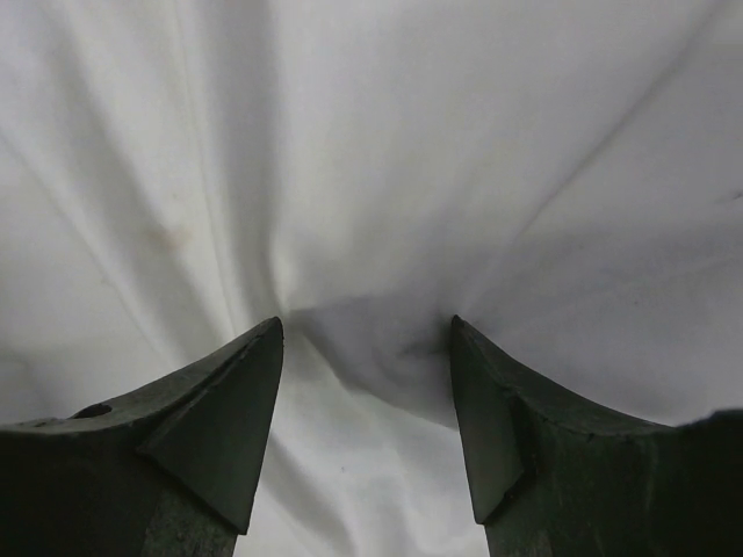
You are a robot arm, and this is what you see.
1. The white cloth near 360,171 — how far ahead of the fingertips along the approach axis?
(A) 12.4 inches
(B) 5.8 inches
(C) 1.3 inches
(D) 2.7 inches
(C) 1.3 inches
